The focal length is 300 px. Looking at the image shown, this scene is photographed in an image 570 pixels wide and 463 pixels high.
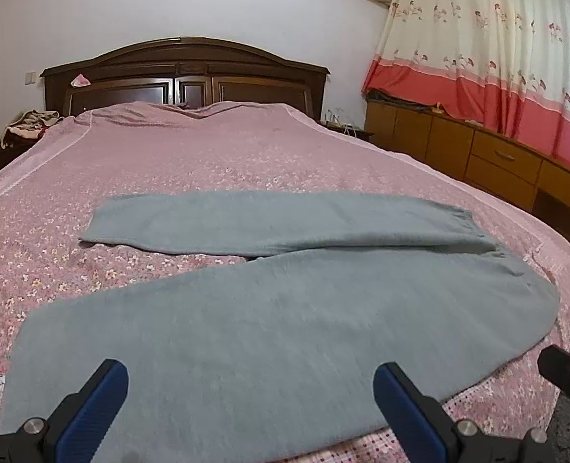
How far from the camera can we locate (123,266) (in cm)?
27.5

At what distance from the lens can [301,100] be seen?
2049 mm

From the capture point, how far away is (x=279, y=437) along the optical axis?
0.147m

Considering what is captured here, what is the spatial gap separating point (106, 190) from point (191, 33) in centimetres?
167.1

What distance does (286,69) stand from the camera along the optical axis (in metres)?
1.917

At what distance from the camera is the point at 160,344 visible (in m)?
0.194

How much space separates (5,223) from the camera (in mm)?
329

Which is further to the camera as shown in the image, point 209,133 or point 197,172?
point 209,133

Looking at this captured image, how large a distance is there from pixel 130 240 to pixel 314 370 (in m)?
0.254

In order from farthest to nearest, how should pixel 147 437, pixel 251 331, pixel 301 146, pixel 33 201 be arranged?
pixel 301 146
pixel 33 201
pixel 251 331
pixel 147 437

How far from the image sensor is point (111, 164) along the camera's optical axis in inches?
24.65

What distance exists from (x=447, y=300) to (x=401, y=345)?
0.106 m

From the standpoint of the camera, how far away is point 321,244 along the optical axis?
1.165ft

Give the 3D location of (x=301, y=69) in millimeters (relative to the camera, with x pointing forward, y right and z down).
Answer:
(1974, 156, -1202)

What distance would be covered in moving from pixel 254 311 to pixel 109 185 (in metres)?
0.428

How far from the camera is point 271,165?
68.6cm

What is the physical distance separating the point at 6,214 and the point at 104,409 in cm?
53.2

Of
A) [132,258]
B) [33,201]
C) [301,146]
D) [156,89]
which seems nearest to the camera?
[132,258]

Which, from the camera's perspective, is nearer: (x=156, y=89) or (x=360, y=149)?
(x=360, y=149)

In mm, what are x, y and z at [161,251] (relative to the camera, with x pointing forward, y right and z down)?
(307, -134, 20)

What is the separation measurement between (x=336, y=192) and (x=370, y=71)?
2.216m

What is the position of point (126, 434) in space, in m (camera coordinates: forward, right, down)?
(0.128, -0.093, 0.119)
